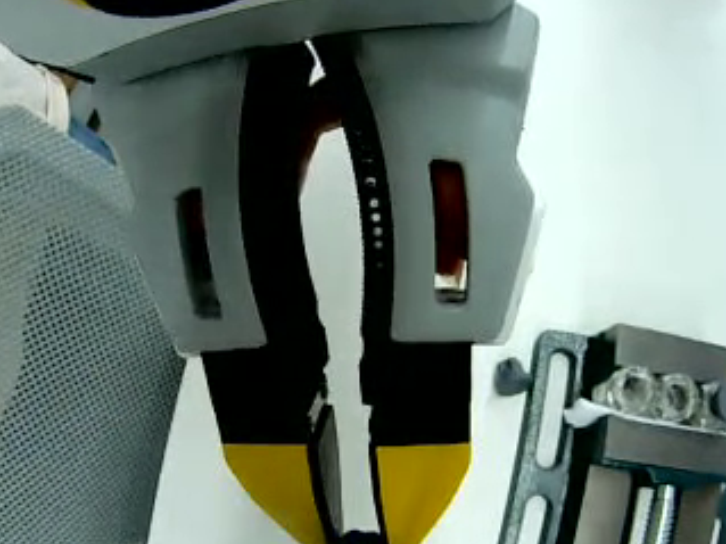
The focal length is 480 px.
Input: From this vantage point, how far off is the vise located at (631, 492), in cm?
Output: 18 centimeters
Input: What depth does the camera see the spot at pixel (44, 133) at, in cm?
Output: 20 centimeters
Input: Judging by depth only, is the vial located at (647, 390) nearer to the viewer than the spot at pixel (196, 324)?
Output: no
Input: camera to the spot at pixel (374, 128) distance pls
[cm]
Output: 8 centimeters
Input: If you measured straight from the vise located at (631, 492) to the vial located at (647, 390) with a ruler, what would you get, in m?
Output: 0.05 meters
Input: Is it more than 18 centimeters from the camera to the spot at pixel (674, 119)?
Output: yes
